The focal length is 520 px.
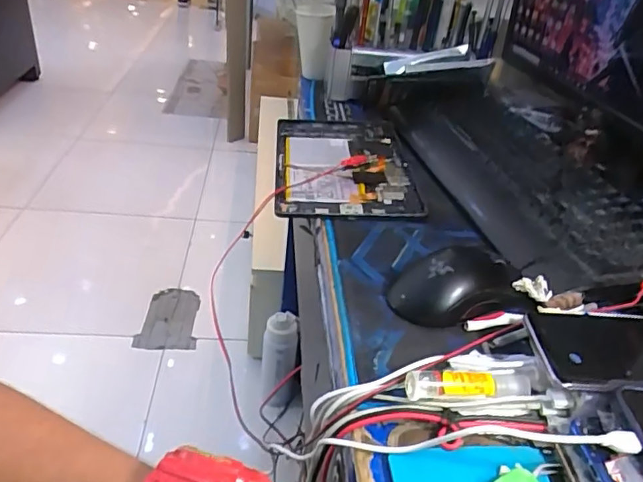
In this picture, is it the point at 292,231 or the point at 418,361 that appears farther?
the point at 292,231

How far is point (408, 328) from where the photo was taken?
43.7 cm

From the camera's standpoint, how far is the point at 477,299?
45.0cm

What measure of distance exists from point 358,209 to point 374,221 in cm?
2.4

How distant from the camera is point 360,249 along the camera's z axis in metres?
0.523

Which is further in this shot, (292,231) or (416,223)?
(292,231)

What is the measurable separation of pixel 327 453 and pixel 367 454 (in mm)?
48

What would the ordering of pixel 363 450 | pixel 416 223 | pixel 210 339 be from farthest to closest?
pixel 210 339 → pixel 416 223 → pixel 363 450

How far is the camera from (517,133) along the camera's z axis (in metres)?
0.741

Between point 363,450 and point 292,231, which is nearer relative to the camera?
point 363,450

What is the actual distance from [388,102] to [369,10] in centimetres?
18.3

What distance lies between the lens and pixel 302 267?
115.0 cm

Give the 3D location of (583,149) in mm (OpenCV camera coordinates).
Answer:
(370, -129, 742)

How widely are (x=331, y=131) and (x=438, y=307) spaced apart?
399 millimetres

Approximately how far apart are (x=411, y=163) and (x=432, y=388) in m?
0.392

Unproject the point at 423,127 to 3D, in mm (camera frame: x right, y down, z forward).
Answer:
(172, -190, 884)

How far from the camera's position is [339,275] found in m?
0.496

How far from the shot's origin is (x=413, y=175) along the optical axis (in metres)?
0.668

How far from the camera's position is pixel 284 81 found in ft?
8.458

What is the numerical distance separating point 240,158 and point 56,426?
253.8 centimetres

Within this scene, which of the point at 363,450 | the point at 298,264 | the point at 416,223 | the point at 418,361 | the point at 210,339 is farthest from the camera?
the point at 210,339

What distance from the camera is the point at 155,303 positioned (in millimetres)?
1595

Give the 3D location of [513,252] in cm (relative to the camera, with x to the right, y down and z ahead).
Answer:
(19.0, 1.2, 51.9)
